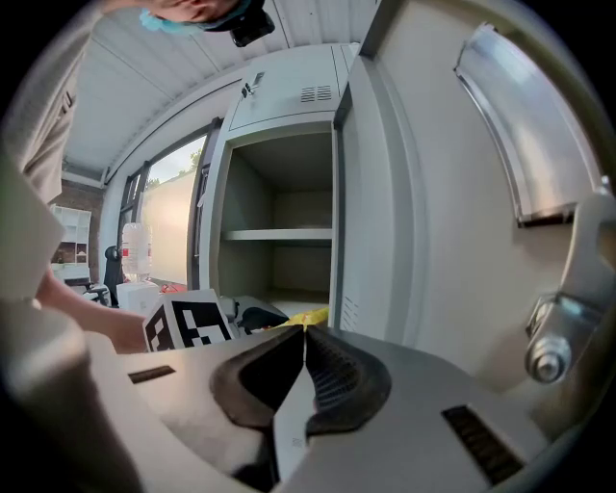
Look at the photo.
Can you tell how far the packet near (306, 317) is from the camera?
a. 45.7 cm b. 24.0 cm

b

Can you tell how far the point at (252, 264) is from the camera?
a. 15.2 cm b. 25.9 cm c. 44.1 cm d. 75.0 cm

c

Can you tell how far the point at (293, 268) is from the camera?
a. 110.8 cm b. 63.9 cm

b

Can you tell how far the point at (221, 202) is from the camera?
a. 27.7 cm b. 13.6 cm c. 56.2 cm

a

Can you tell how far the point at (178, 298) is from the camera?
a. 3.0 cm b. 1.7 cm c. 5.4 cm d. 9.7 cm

d

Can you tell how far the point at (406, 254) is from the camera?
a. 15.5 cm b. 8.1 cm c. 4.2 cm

b

